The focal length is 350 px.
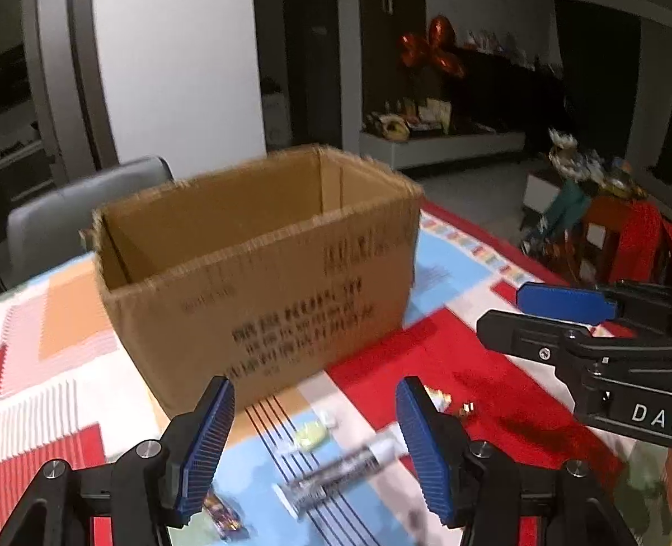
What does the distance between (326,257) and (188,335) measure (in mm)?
99

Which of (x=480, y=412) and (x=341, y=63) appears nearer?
(x=480, y=412)

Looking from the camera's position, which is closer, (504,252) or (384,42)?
(504,252)

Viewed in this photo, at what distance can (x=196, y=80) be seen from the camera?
3.421 feet

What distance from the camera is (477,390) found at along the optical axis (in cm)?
27.6

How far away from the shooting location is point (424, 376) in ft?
0.955

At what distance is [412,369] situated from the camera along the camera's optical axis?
0.979 ft

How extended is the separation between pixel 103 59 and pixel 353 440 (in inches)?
51.22

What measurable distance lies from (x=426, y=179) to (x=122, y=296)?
2.761 meters

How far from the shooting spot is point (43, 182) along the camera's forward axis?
6.953 feet

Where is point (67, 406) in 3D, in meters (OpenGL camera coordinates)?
(-0.264, -0.128, -0.243)

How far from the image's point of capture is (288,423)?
25.3cm

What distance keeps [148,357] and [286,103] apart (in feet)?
11.606

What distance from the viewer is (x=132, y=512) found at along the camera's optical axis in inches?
1.84

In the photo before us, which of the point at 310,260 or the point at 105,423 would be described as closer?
the point at 310,260

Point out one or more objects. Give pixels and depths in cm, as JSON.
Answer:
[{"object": "small pale green wrapped candy", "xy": [313, 436], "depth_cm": 23.6}, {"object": "long silver-white wrapped bar", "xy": [341, 472], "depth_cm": 20.6}]

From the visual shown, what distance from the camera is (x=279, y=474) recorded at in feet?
0.713

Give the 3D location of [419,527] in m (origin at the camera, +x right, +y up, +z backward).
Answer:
(0.061, -0.171, -0.182)
